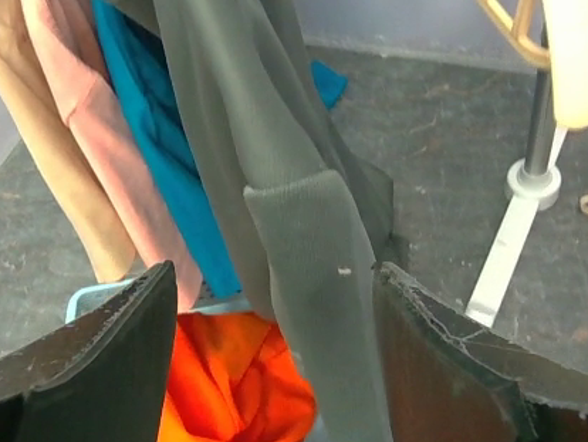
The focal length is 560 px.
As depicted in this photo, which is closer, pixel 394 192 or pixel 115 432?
pixel 115 432

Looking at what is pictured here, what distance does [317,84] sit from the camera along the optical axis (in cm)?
78.3

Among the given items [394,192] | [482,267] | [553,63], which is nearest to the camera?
[553,63]

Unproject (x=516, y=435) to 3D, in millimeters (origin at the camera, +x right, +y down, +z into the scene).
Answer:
(25, 24, 62)

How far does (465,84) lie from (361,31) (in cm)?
16.7

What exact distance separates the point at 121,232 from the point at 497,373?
14.47 inches

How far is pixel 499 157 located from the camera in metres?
0.676

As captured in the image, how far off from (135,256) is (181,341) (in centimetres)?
10.0

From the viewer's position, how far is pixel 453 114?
2.372 ft

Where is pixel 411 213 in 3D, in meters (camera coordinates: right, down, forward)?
(0.139, -0.008, 0.662)

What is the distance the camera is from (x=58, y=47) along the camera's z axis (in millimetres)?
321

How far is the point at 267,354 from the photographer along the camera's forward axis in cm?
52.5

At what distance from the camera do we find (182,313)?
20.02 inches

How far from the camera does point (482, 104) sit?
0.721m

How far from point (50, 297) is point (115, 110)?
44.7 centimetres

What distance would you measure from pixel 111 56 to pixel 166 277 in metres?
0.246

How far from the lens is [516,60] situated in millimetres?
725

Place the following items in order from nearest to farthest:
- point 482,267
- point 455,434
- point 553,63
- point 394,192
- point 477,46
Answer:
point 455,434
point 553,63
point 482,267
point 394,192
point 477,46

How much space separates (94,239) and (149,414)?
315 millimetres

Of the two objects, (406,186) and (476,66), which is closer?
(406,186)

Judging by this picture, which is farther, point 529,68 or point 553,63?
point 529,68

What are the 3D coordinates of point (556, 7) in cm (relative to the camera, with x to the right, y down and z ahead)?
(10.9, -8.9, 23.2)

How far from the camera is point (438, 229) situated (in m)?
0.644
